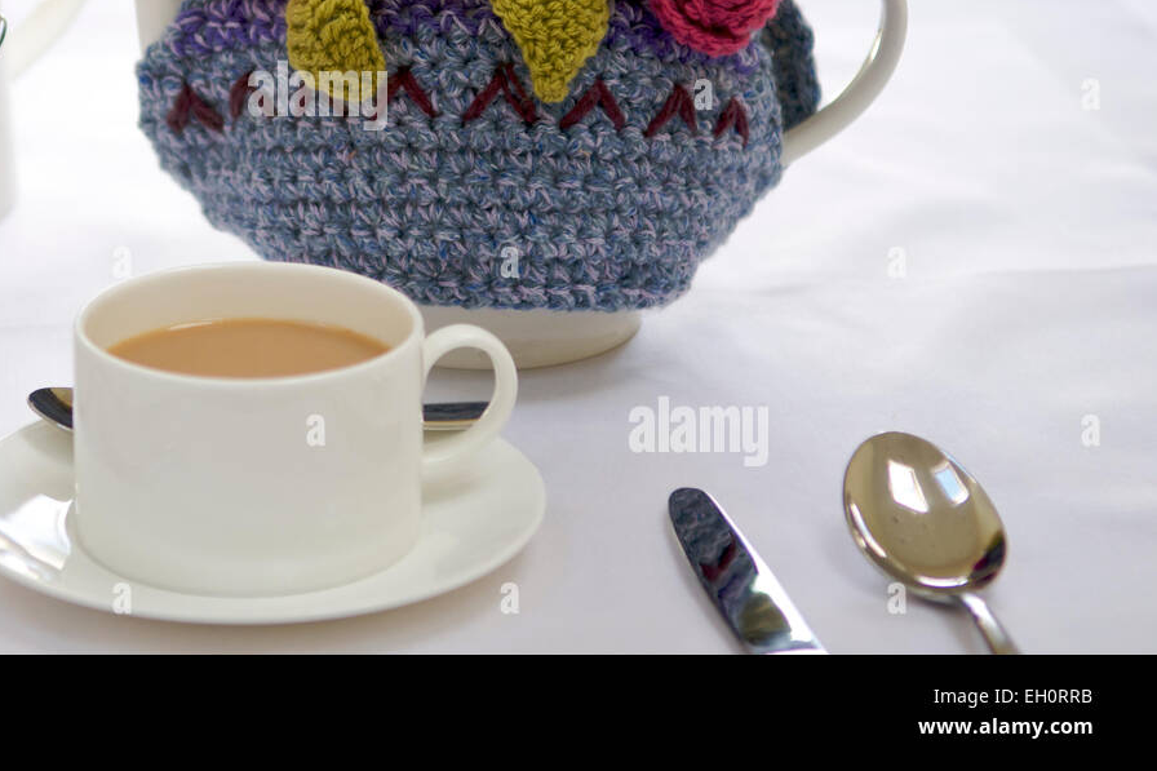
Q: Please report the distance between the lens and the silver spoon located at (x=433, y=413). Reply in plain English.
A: Roughly 74.4cm.
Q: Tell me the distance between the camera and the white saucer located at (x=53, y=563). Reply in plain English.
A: The depth is 67.6cm.
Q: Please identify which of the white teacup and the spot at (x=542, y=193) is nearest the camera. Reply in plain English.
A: It looks like the white teacup is nearer.
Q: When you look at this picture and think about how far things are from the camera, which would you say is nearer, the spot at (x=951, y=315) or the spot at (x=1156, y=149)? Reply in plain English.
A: The spot at (x=951, y=315) is the nearer one.
